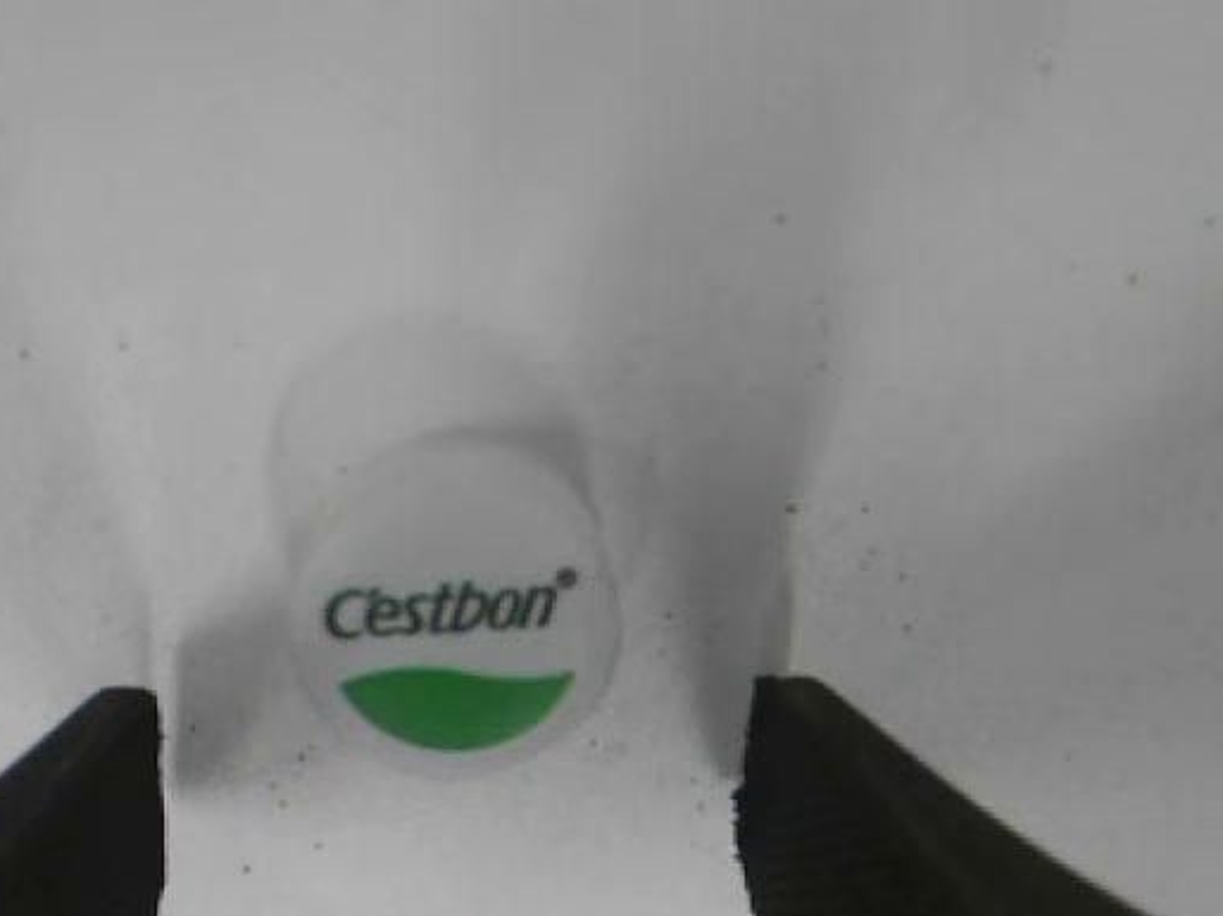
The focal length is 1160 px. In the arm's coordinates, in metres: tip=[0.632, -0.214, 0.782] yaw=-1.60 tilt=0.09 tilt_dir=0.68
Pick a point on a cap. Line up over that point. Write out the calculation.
Cap: at (443, 617)
Going straight down, the gripper lands at: (456, 772)
Offset right in the picture ≈ -0.001 m
Offset up in the picture ≈ 0.025 m
Picture right, in the arm's axes = (cos(yaw), sin(yaw)) = (cos(-1.60), sin(-1.60)) = (-0.029, -1.000)
Picture up, in the arm's axes = (-sin(yaw), cos(yaw)) = (1.000, -0.029)
Move = offset right * picture right + offset up * picture up = -0.001 * (-0.029, -1.000) + 0.025 * (1.000, -0.029) = (0.025, 0.000) m
Goal = tip + move = (0.632, -0.214) + (0.025, 0.000) = (0.657, -0.214) m
Distance to move = sqrt(0.025^2 + 0.000^2) = 0.025 m
Lined up already (within 0.02 m)? 0.025 >= 0.02, so no
